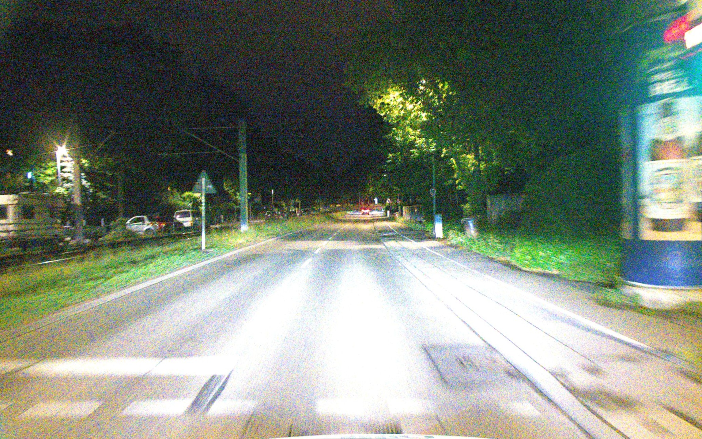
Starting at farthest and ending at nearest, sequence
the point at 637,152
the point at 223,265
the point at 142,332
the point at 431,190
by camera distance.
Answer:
the point at 431,190, the point at 223,265, the point at 637,152, the point at 142,332

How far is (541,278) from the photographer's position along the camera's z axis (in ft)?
39.4

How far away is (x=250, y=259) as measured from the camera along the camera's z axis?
18.7 meters

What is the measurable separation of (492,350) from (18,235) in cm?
2571

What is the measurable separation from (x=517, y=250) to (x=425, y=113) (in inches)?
609

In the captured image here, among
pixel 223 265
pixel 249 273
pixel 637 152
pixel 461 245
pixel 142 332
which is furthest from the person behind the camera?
pixel 461 245

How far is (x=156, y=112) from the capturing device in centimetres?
3658

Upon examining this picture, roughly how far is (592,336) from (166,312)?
603 cm

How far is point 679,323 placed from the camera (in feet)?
23.1

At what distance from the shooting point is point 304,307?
30.7 ft

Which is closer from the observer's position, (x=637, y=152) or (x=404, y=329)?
(x=404, y=329)

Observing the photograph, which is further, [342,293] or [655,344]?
[342,293]

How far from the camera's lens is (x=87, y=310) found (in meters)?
9.14

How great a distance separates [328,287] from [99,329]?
503 centimetres

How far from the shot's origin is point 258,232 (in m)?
32.1

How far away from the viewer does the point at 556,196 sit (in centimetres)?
1257

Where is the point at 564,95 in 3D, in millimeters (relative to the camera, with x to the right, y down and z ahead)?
(8880, -4903, 25242)

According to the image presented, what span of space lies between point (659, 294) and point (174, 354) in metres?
6.45

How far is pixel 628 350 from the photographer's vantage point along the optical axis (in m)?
5.92

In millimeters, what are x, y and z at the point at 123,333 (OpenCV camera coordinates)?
(-2947, 1413, 7460)

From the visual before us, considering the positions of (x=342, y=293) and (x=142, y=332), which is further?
(x=342, y=293)

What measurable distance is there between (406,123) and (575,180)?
54.8 ft

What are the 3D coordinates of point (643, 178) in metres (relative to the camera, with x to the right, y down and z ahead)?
(4.05, -0.51, 8.35)
